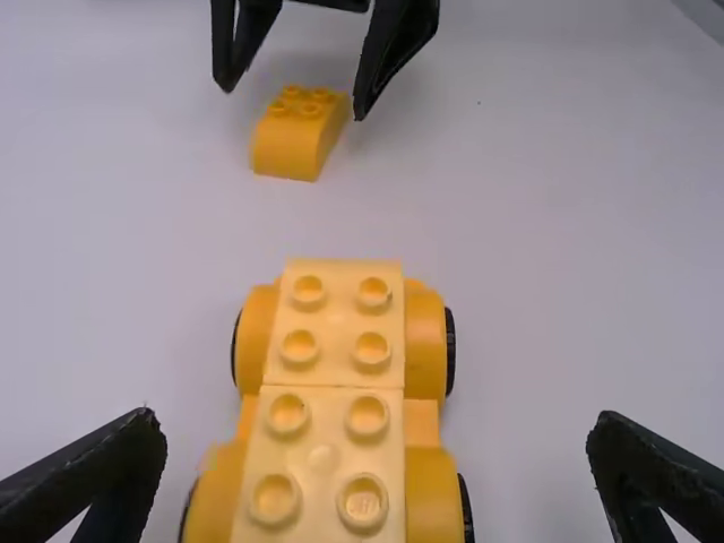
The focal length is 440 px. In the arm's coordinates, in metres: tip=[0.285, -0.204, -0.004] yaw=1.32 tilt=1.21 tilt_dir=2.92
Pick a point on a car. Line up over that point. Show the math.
Car: pixel (334, 386)
Spot straight below the gripper: (373, 436)
Gap right in the picture ~ -0.009 m
Gap up in the picture ~ 0.009 m
Picture right, in the arm's axes = (cos(yaw), sin(yaw)) = (cos(1.32), sin(1.32)) = (0.248, 0.969)
Picture up, in the arm's axes = (-sin(yaw), cos(yaw)) = (-0.969, 0.248)
Move = gap right * picture right + gap up * picture up = -0.009 * (0.248, 0.969) + 0.009 * (-0.969, 0.248) = (-0.011, -0.006) m
New position = tip + move = (0.285, -0.204) + (-0.011, -0.006) = (0.274, -0.210) m
Length of the move = sqrt((-0.011)**2 + (-0.006)**2) = 0.013 m
Already lined up (within 0.02 m)? 0.013 < 0.02, so yes
